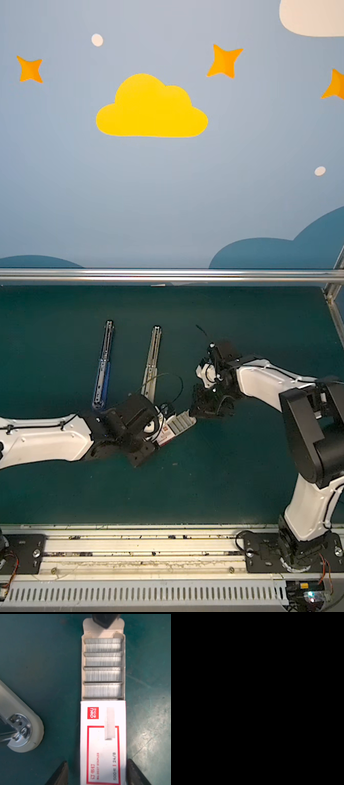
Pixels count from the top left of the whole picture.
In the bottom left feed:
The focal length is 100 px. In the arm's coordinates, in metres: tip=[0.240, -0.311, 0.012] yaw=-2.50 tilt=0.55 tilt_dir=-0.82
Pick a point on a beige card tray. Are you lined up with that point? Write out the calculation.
Beige card tray: pixel (88, 626)
Where the gripper would land: (96, 761)
Gap right in the picture ≈ -0.006 m
Gap up in the picture ≈ 0.113 m
Picture right, in the arm's axes = (cos(yaw), sin(yaw)) = (cos(-2.50), sin(-2.50)) = (-0.801, -0.598)
Picture up, in the arm's axes = (-sin(yaw), cos(yaw)) = (0.598, -0.801)
Move = gap right * picture right + gap up * picture up = -0.006 * (-0.801, -0.598) + 0.113 * (0.598, -0.801) = (0.072, -0.087) m
New position = tip + move = (0.240, -0.311) + (0.072, -0.087) = (0.312, -0.398) m
Distance to move = sqrt(0.072^2 + (-0.087)^2) = 0.113 m
Lined up (within 0.02 m)? 0.113 >= 0.02, so no
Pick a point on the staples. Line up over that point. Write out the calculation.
Staples: pixel (102, 667)
Where the gripper would land: (96, 761)
Gap right in the picture ≈ 0.007 m
Gap up in the picture ≈ 0.080 m
Picture right, in the arm's axes = (cos(yaw), sin(yaw)) = (cos(-2.50), sin(-2.50)) = (-0.801, -0.598)
Picture up, in the arm's axes = (-sin(yaw), cos(yaw)) = (0.598, -0.801)
Move = gap right * picture right + gap up * picture up = 0.007 * (-0.801, -0.598) + 0.080 * (0.598, -0.801) = (0.042, -0.068) m
New position = tip + move = (0.240, -0.311) + (0.042, -0.068) = (0.282, -0.379) m
Distance to move = sqrt(0.042^2 + (-0.068)^2) = 0.080 m
Lined up already (within 0.02 m)? 0.080 >= 0.02, so no
